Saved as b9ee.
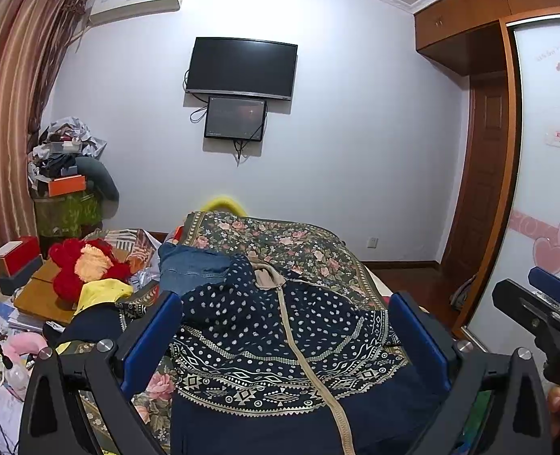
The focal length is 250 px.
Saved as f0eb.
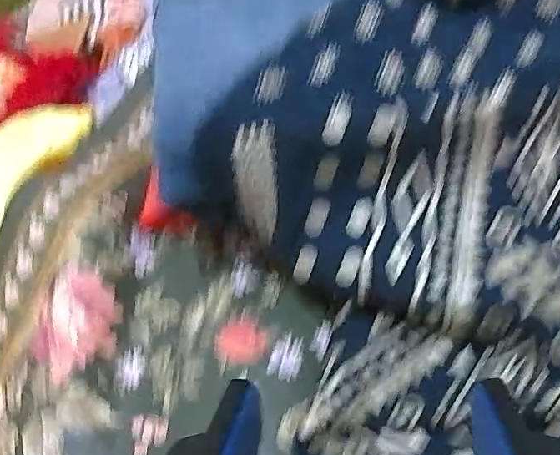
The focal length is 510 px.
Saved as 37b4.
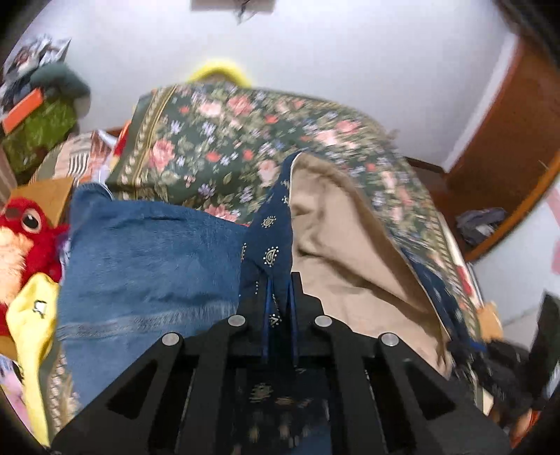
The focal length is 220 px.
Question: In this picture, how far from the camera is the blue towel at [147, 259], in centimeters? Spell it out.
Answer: seventeen centimetres

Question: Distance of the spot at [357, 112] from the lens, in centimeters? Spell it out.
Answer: fifty-two centimetres

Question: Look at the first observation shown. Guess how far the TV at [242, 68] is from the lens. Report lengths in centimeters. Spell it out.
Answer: one hundred thirty-eight centimetres

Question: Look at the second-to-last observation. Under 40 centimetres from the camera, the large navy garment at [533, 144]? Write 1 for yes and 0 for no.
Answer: 1

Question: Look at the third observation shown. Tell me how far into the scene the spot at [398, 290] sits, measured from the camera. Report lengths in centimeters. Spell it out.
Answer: seventeen centimetres

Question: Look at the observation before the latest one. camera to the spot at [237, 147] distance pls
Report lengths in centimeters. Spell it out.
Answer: twenty centimetres

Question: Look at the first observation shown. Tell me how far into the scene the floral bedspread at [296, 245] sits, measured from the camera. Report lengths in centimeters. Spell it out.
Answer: ninety-five centimetres

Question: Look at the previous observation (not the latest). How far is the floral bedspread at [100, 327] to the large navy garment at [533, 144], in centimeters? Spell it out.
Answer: twenty-one centimetres

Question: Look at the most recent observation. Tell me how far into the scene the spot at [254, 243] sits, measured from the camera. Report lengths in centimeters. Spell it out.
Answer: thirteen centimetres

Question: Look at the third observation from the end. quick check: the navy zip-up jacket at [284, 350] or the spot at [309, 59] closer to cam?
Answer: the navy zip-up jacket at [284, 350]

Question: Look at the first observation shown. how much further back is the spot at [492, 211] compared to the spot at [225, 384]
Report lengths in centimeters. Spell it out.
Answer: one hundred eleven centimetres

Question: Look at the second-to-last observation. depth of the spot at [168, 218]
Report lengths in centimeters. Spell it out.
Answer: twenty-eight centimetres

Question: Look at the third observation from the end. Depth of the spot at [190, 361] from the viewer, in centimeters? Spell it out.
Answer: thirty-nine centimetres

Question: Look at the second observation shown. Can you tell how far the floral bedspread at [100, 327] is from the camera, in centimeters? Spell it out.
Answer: twenty-three centimetres

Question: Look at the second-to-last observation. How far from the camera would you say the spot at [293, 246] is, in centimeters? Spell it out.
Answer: twenty centimetres

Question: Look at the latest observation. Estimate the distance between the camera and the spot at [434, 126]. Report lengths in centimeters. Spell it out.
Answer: one hundred twenty-nine centimetres

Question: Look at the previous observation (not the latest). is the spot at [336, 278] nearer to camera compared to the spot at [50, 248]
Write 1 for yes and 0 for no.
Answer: 1

